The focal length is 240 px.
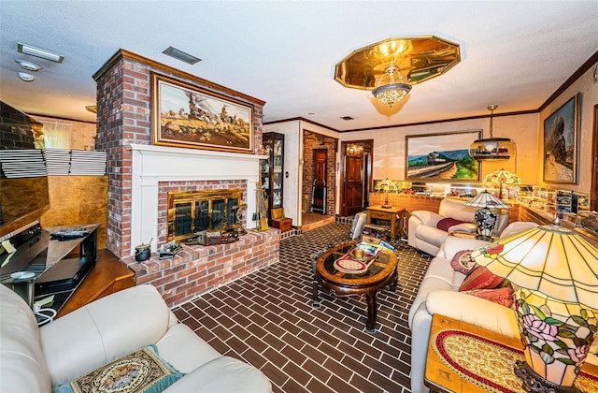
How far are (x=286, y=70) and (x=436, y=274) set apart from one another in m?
2.68

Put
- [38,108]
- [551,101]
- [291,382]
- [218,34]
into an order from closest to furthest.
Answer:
1. [291,382]
2. [218,34]
3. [551,101]
4. [38,108]

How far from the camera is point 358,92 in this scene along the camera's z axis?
3.42 meters

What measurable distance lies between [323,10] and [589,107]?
2.90 m

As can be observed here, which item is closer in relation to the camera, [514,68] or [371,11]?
[371,11]

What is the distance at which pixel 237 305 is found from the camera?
8.38 ft

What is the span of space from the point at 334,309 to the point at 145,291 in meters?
1.81

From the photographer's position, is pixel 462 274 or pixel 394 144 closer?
pixel 462 274

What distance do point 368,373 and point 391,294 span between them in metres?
1.26

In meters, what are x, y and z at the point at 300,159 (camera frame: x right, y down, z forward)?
(0.03, -0.82, 5.26)

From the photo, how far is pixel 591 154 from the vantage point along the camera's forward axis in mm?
2324

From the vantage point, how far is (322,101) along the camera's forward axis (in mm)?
3887

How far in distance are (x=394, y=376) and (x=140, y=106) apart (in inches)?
134

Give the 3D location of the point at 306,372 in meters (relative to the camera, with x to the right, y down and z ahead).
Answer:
(0.06, 1.28, 1.72)

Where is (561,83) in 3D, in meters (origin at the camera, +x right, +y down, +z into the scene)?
(3.32, -1.43, 3.01)

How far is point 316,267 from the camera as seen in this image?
8.18ft

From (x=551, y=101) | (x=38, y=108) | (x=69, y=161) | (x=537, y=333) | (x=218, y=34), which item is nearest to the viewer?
(x=537, y=333)

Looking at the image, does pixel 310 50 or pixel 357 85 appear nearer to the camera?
pixel 310 50

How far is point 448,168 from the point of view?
5176 mm

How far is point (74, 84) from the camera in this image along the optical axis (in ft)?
10.9

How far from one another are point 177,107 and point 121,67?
60cm

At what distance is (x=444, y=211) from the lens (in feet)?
14.7

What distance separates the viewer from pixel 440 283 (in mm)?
2102
